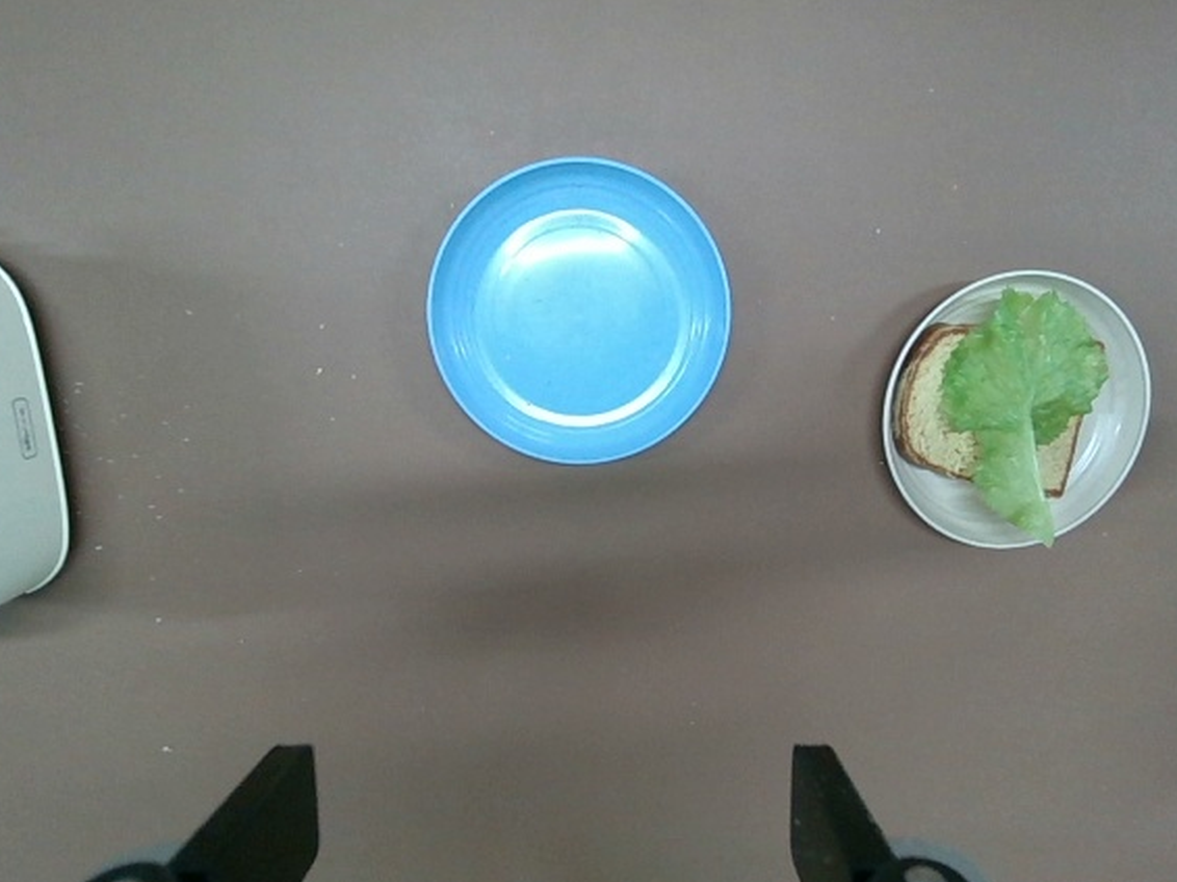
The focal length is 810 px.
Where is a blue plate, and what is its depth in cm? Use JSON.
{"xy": [581, 290], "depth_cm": 54.3}
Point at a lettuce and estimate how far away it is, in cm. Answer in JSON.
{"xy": [1028, 373], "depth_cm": 54.0}
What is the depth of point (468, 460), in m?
0.567
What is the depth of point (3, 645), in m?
0.563
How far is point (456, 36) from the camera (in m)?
0.514
